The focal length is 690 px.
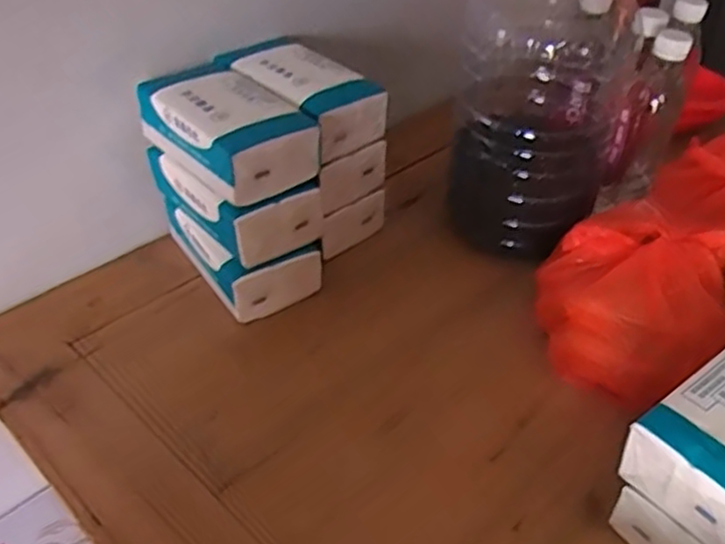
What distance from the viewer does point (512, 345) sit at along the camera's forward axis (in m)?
0.62

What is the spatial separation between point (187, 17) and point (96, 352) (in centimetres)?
33.0

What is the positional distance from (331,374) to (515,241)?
259 mm

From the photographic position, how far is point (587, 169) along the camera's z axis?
2.183 feet

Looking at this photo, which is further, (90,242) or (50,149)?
(90,242)

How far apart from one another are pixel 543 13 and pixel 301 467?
49.7cm

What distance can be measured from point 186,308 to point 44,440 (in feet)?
0.56

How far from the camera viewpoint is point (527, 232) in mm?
721

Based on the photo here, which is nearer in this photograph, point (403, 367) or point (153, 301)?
point (403, 367)

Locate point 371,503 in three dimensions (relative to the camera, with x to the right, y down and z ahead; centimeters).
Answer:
(0.7, 17.6, 51.3)

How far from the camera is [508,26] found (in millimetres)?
703

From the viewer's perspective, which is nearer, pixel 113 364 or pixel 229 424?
pixel 229 424

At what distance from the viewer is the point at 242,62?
694 mm

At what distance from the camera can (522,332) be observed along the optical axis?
0.64m

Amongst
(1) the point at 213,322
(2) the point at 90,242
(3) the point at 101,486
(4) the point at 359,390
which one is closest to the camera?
(3) the point at 101,486

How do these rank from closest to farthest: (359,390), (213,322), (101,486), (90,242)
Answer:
(101,486), (359,390), (213,322), (90,242)

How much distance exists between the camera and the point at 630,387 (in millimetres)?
556

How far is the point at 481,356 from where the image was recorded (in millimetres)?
615

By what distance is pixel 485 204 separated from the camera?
2.359 ft

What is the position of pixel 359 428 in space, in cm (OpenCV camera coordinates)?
(-0.1, 13.0, 56.3)

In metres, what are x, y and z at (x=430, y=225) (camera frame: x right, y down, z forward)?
(0.078, -0.052, 0.771)

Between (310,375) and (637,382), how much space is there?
280 millimetres

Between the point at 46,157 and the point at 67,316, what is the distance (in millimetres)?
155
